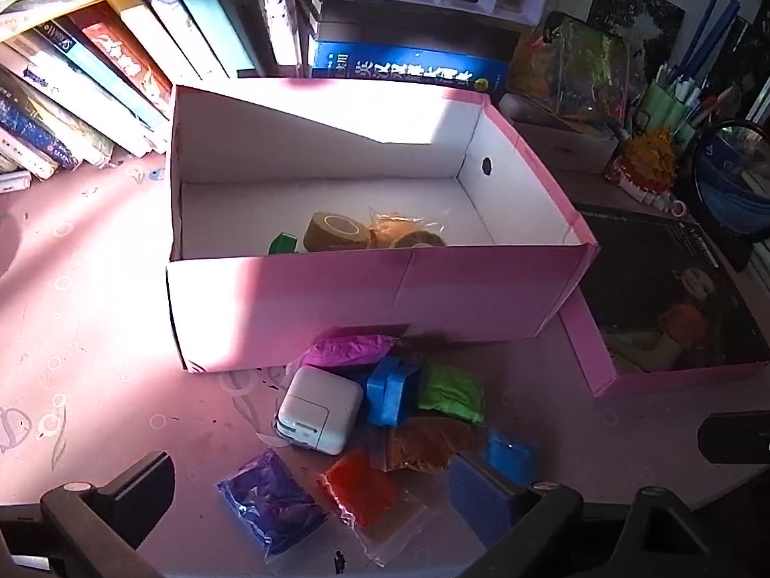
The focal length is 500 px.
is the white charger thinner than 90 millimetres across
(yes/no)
Yes
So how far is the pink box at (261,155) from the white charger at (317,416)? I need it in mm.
About 253 millimetres
